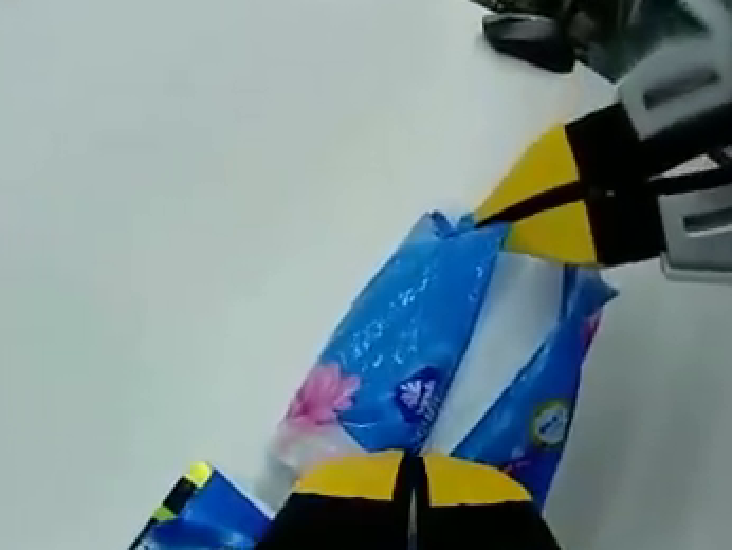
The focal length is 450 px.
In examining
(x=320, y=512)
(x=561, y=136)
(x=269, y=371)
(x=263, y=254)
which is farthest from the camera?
(x=263, y=254)

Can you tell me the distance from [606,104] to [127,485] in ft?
1.466

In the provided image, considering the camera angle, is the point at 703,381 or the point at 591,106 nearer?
the point at 703,381

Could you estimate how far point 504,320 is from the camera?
15.2cm

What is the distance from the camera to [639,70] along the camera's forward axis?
11.0 centimetres

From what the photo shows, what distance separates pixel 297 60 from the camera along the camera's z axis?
0.288 meters

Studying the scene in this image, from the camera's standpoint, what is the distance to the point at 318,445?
0.134m

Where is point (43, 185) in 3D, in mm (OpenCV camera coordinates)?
(-184, -46, 199)

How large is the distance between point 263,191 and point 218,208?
25mm

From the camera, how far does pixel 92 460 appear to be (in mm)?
143

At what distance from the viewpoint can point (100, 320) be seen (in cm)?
17.2

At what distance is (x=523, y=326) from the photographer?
5.96 inches

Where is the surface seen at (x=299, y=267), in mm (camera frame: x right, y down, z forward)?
(-31, -3, 205)

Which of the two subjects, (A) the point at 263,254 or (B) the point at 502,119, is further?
(B) the point at 502,119

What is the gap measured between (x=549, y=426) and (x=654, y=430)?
0.111 m

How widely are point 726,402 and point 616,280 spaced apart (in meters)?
0.115

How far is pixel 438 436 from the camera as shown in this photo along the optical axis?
13.2cm

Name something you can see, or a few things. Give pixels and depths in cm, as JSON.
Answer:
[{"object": "white table", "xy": [140, 117], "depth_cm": 23.5}, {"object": "soft blue plastic pack", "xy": [403, 354], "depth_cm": 14.1}]
